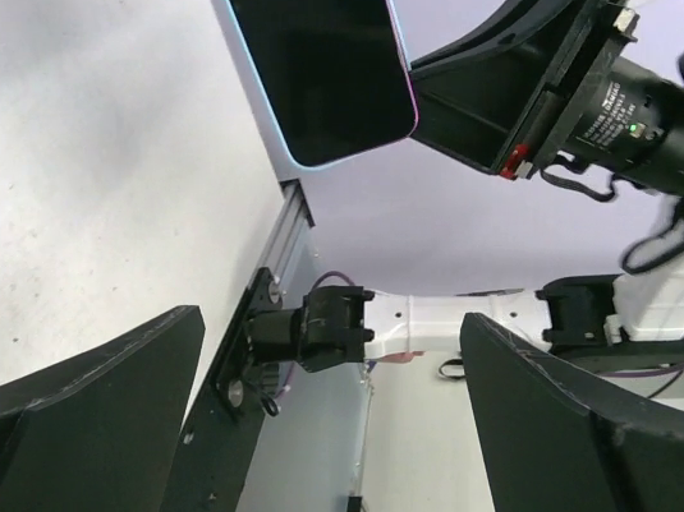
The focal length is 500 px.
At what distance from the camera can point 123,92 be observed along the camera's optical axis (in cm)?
43.3

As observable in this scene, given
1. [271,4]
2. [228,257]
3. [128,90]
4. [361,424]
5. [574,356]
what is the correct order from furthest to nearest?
[361,424] → [228,257] → [574,356] → [128,90] → [271,4]

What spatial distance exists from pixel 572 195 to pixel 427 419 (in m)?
2.219

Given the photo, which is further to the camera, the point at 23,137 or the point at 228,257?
the point at 228,257

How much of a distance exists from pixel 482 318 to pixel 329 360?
1.391 feet

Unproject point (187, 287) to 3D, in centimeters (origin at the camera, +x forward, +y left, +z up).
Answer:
(49.1, 15.1, -3.1)

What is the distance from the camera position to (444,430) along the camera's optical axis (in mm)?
2679

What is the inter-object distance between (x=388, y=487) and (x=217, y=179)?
2.349 meters

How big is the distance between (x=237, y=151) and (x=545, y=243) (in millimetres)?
521

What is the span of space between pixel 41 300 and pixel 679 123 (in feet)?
1.299

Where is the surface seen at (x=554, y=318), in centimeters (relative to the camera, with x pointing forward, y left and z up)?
(51.8, -22.1, -6.5)

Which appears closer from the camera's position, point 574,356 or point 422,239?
point 574,356

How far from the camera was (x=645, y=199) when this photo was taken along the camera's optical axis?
0.759 meters

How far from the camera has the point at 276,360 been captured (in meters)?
0.583

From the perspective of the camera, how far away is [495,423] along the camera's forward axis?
0.117 meters

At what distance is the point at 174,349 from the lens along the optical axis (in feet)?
0.421

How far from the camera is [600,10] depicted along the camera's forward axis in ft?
0.736

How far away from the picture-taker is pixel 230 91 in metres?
0.630

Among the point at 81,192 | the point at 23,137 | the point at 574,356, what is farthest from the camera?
the point at 574,356

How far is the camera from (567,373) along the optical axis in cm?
9.6

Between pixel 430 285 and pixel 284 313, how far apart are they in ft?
1.353

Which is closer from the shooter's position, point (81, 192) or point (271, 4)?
point (271, 4)

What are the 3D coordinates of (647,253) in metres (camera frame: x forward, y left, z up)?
(0.387, -0.239, 0.002)
